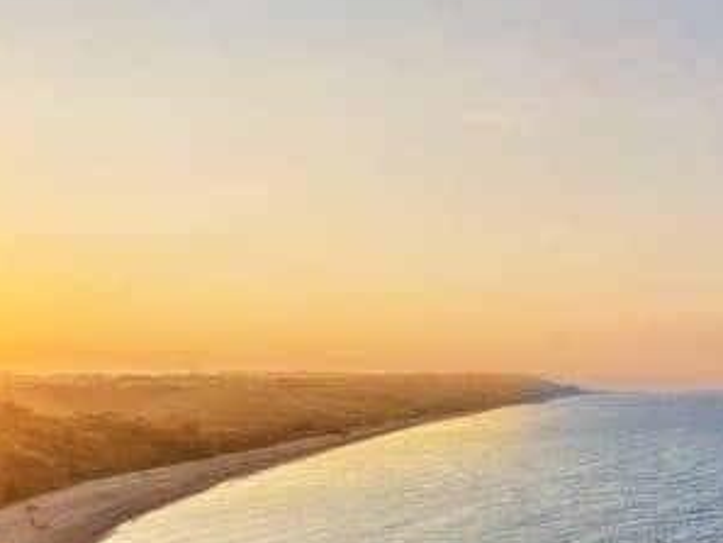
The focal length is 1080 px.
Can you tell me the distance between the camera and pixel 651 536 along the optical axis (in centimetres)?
7564

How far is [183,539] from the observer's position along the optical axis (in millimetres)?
71993

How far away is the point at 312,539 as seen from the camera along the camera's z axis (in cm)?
7050

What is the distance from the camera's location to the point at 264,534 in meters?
73.4
